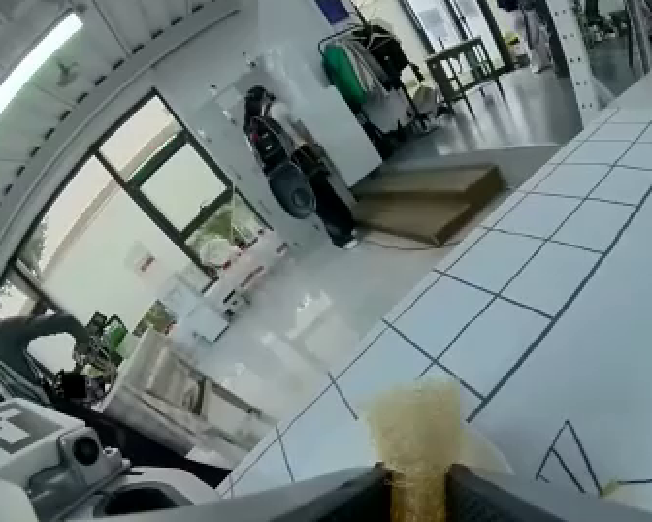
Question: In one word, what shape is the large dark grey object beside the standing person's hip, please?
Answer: Round

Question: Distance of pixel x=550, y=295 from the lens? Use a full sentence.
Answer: From where the picture was taken, pixel x=550, y=295 is about 0.5 ft away.

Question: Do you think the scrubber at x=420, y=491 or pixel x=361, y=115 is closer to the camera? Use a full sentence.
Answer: In this photo, of the scrubber at x=420, y=491 and pixel x=361, y=115, the one closer to the camera is the scrubber at x=420, y=491.

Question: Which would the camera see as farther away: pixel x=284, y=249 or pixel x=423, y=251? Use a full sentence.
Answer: Seen from the camera, of pixel x=284, y=249 and pixel x=423, y=251 the further one is pixel x=284, y=249.

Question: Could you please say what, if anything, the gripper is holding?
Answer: The gripper is holding a yellow-brown, sponge-like object.

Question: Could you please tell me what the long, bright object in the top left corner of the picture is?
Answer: A ceiling light

